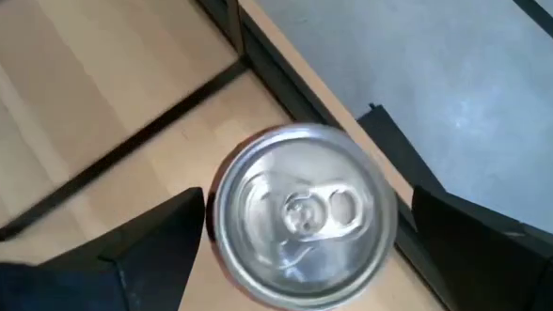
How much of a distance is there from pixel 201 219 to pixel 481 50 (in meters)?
1.412

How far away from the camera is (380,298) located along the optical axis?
0.202 metres

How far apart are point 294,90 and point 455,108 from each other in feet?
3.687

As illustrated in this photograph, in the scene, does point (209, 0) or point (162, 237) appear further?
point (209, 0)

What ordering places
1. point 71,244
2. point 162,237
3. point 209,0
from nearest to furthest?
point 162,237 → point 71,244 → point 209,0

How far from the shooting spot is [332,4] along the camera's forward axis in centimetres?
118.4

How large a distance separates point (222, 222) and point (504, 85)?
55.29 inches

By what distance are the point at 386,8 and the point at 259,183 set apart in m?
1.314

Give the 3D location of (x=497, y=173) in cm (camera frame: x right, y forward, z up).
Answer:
(78.8, 108.1, -6.4)

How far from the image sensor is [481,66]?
3.797ft

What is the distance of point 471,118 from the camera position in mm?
1116

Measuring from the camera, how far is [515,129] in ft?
3.656

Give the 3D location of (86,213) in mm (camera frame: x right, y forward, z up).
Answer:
(-130, 208, -40)

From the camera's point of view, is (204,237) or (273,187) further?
(204,237)

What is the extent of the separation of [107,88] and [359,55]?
1070 mm

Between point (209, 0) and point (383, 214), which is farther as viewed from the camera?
point (209, 0)

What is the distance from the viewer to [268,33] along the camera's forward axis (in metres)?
0.218

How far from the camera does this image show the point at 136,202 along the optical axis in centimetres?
21.0

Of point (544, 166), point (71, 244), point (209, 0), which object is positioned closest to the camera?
point (71, 244)

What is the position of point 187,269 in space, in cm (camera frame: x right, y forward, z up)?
(-2.7, 9.3, -3.5)

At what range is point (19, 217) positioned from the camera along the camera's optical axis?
0.673ft

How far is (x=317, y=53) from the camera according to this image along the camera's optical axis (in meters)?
1.141

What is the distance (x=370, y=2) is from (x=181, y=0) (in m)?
1.154
